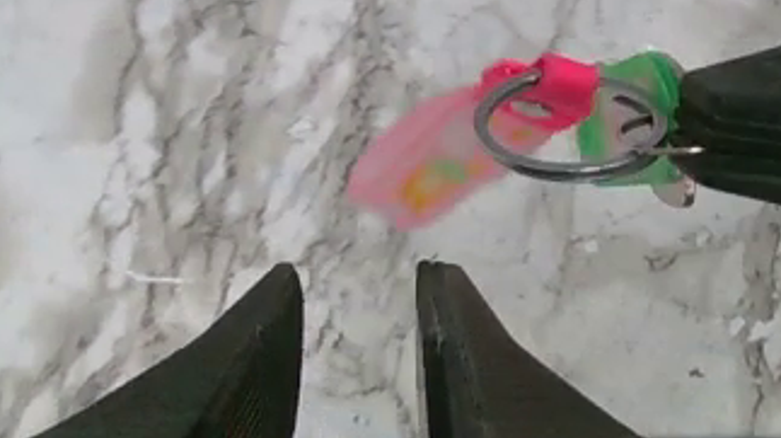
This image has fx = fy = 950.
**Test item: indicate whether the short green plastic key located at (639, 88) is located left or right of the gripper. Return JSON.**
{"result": "right"}

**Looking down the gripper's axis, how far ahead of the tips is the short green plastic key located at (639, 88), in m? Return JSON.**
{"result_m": 0.020}

